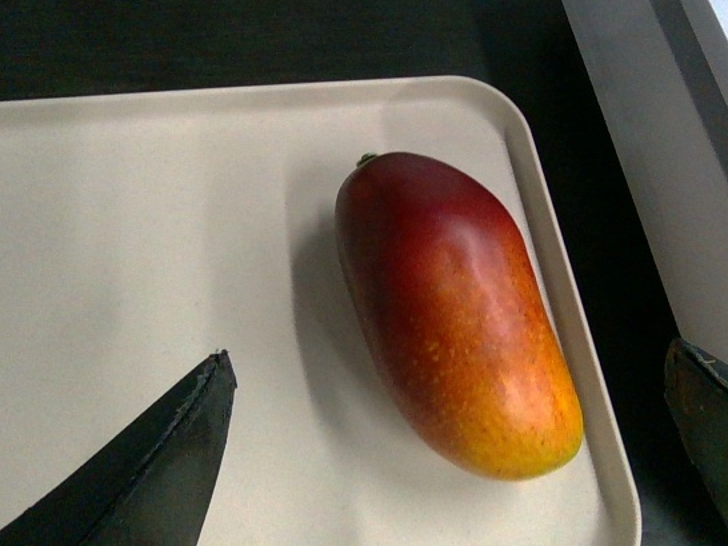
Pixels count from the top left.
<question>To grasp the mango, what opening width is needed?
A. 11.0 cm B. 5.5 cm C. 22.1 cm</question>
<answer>B</answer>
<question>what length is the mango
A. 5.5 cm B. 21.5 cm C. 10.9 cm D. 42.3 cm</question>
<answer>C</answer>
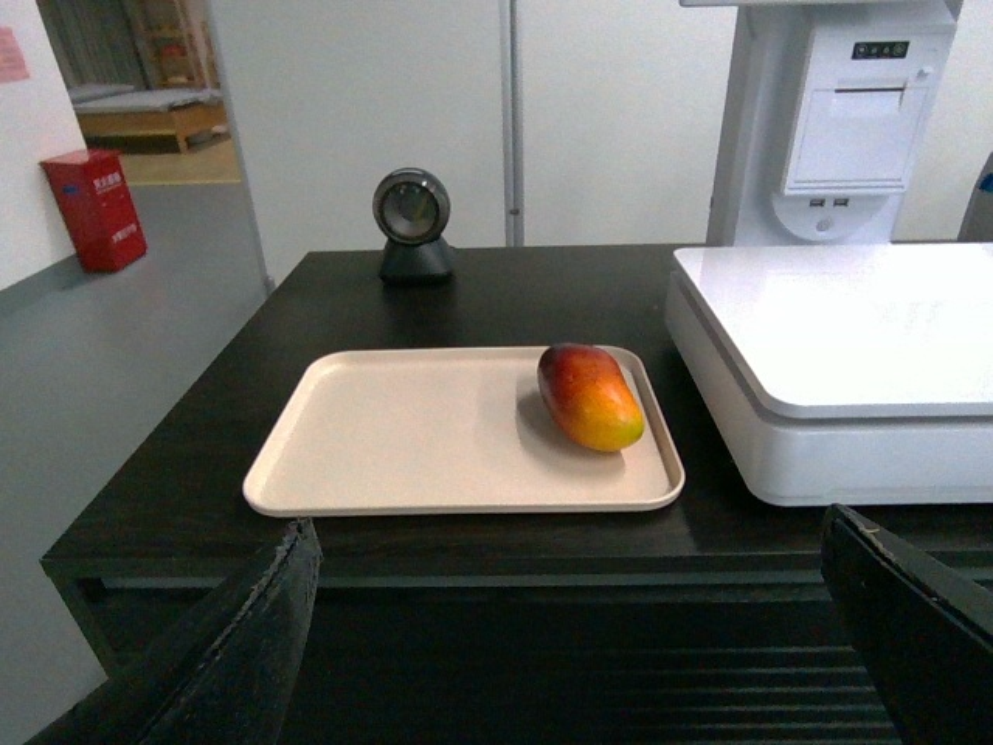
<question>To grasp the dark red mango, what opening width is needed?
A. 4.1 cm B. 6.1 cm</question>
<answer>B</answer>
